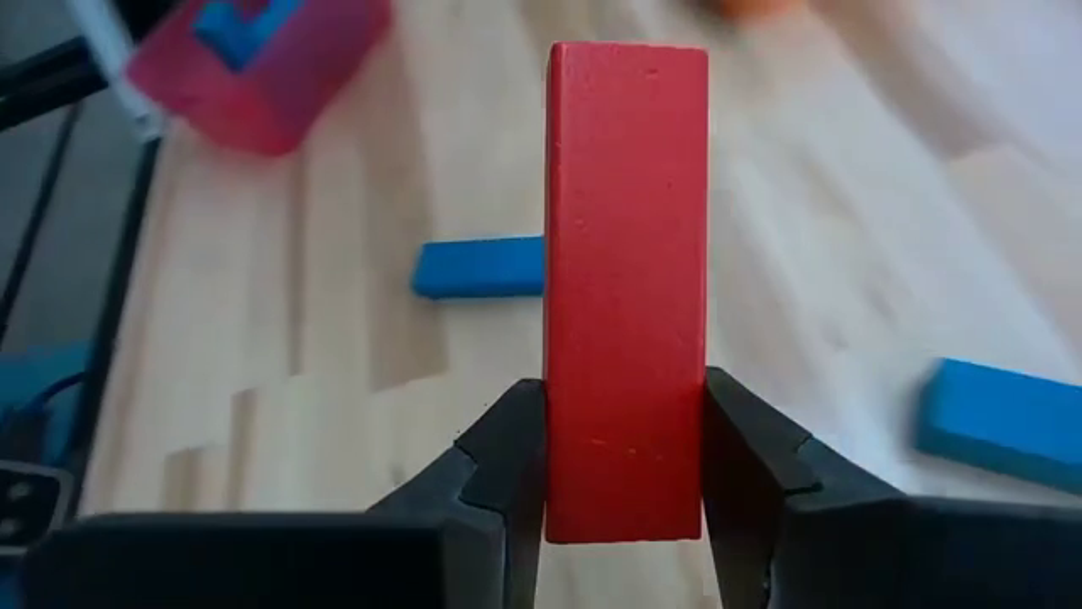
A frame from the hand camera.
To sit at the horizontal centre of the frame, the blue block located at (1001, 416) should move left.
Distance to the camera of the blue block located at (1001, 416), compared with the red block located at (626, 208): farther.
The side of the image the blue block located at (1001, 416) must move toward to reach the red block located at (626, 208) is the left.
